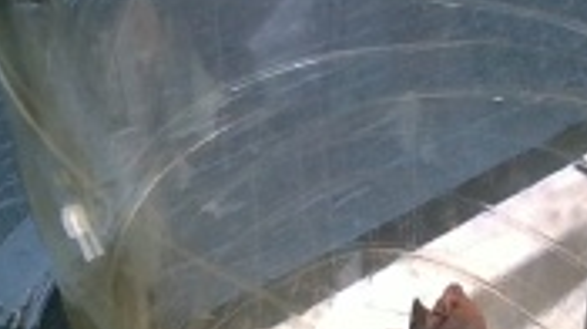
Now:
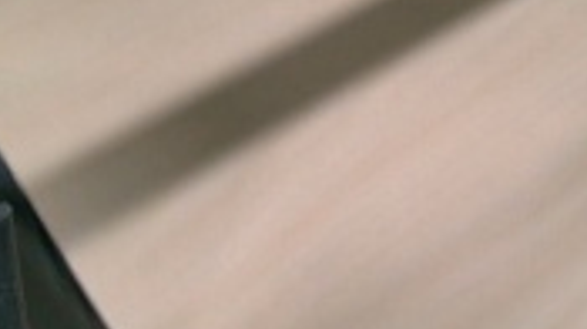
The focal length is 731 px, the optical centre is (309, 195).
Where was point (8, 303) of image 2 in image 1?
on the gripper
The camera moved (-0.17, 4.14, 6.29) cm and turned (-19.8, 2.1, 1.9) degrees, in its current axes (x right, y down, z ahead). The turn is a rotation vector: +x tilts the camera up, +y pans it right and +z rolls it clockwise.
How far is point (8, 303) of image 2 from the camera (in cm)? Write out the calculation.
Match in image 1: it moves with the camera, so can't triangulate
Depth by eye ≈ 8.1 cm
